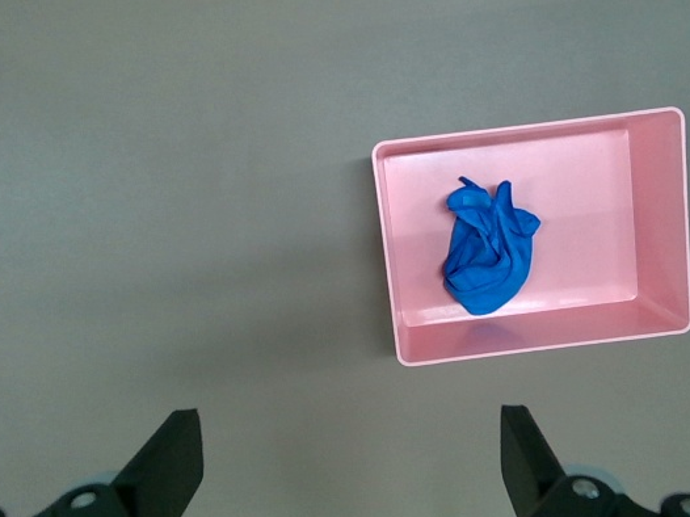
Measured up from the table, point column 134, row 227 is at 0.0 cm.
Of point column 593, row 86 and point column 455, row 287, point column 455, row 287 is higher.
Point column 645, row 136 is 3.3 cm above the table.
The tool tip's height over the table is 46.5 cm.
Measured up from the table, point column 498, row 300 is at 1.9 cm.
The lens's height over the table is 62.0 cm.
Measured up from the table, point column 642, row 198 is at 1.6 cm.
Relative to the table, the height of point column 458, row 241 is 1.7 cm.
